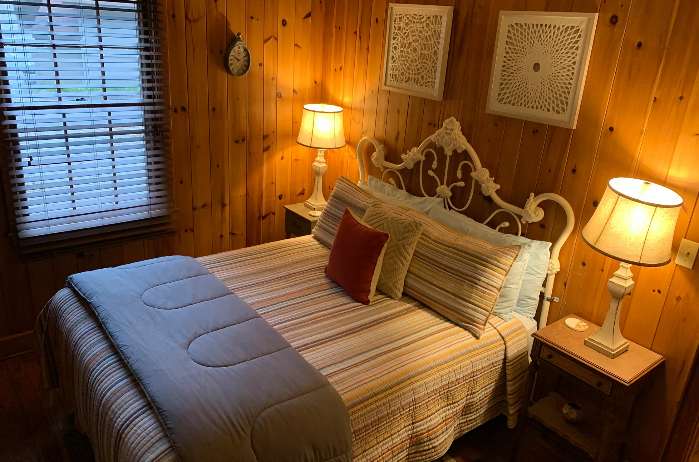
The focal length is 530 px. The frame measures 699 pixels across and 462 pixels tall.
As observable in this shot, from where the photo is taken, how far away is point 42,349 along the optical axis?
253cm

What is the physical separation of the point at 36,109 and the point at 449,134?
88.6 inches

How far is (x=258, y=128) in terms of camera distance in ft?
12.4

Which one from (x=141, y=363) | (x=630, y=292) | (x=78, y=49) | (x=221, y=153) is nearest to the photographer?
(x=141, y=363)

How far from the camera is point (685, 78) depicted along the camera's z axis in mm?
2079

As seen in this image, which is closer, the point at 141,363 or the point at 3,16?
the point at 141,363

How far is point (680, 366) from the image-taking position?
7.36 ft

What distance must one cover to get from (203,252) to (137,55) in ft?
4.55

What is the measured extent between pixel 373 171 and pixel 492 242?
3.98ft

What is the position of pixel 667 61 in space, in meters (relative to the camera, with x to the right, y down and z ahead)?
(1.28, -0.68, 2.12)

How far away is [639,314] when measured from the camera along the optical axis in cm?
235

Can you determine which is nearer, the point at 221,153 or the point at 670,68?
the point at 670,68

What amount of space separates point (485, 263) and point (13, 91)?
2563 millimetres

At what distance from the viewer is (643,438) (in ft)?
7.86

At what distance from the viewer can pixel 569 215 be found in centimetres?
249

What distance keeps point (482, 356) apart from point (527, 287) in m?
0.47

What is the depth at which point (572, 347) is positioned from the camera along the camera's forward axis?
2.29m

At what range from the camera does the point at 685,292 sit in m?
2.19

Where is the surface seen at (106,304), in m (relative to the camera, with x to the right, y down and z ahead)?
(-1.05, 0.32, 2.30)

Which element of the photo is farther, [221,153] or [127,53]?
[221,153]

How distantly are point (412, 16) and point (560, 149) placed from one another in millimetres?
1221

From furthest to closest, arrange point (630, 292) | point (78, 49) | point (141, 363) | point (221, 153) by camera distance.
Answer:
point (221, 153) → point (78, 49) → point (630, 292) → point (141, 363)

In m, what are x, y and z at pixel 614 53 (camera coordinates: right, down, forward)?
(1.14, -0.77, 2.28)
